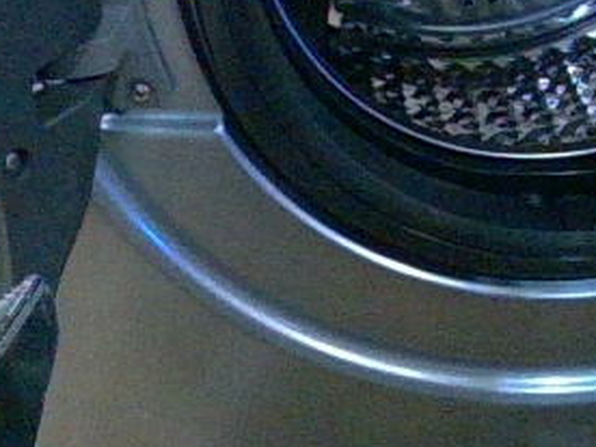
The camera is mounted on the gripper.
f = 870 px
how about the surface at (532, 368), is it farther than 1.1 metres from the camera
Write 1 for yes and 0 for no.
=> 0
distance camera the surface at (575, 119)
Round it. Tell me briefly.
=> Approximately 0.53 metres.
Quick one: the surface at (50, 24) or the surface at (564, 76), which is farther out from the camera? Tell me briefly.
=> The surface at (564, 76) is further.
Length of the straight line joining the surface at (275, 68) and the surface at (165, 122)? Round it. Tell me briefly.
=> My estimate is 0.06 metres.
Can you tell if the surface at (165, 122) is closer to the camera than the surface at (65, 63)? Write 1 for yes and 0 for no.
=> 0
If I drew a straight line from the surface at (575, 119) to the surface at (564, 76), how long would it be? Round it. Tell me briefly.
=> It comes to 0.06 metres.
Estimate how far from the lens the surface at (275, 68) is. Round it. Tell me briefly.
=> 0.40 metres.
